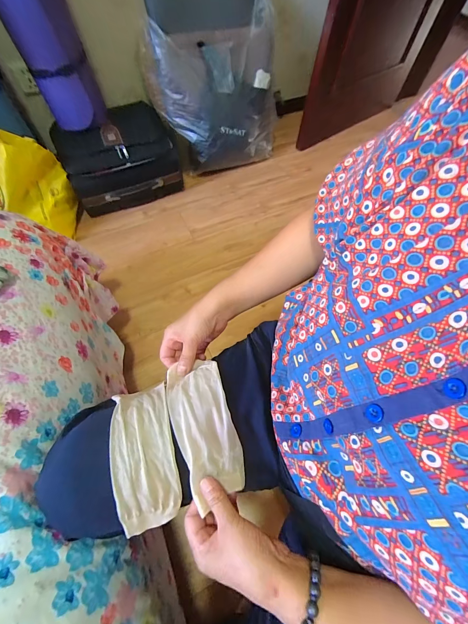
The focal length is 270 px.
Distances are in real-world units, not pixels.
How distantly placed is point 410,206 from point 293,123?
1697mm

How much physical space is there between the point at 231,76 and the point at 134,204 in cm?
64.9

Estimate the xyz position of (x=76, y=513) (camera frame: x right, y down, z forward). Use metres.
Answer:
(-0.172, 0.220, 0.297)

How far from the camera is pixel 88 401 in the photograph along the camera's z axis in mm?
475

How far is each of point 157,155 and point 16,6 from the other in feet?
1.675

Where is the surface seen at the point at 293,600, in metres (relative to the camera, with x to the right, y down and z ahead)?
(0.052, 0.251, 0.237)

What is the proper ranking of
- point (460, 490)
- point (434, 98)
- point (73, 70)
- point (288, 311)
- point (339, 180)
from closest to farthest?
point (460, 490), point (434, 98), point (339, 180), point (288, 311), point (73, 70)

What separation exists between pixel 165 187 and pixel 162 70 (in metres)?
0.413

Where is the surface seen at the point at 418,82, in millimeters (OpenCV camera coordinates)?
(1086, -1355, 1608)

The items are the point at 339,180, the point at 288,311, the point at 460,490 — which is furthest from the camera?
the point at 288,311

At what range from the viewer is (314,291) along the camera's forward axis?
0.977 ft

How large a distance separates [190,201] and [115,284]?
510 millimetres

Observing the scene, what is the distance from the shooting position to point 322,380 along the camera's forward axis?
248mm

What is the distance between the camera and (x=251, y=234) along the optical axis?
1.133 metres

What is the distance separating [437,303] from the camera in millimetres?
178

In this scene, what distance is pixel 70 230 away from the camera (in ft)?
3.411

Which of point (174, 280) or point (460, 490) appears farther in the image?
point (174, 280)

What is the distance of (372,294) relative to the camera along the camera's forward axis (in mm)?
212

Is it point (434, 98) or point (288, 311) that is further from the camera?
point (288, 311)

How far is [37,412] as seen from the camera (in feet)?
1.265

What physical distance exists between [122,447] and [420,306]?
320 mm

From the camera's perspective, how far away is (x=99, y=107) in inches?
40.29

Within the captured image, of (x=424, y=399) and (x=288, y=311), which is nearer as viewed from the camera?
(x=424, y=399)
